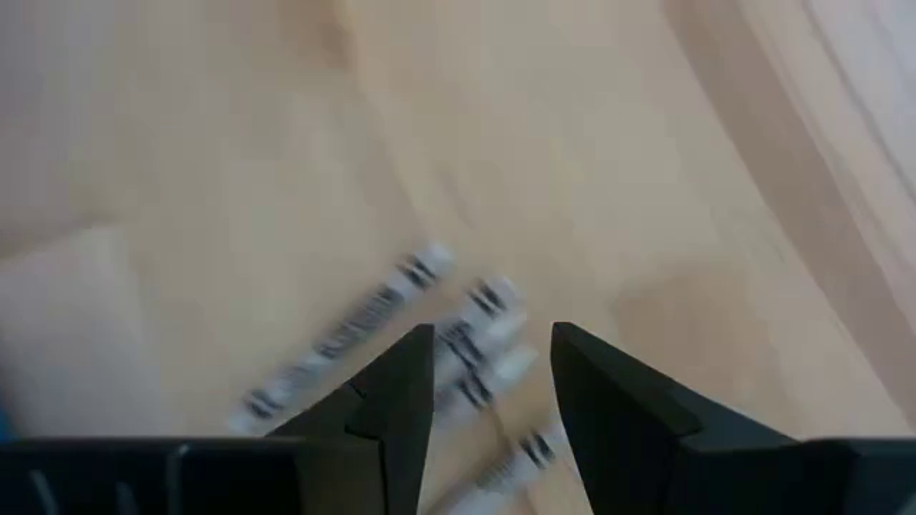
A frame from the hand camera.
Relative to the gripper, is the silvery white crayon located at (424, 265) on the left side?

yes

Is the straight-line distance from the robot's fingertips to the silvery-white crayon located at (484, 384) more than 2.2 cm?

yes

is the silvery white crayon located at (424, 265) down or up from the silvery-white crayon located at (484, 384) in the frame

up

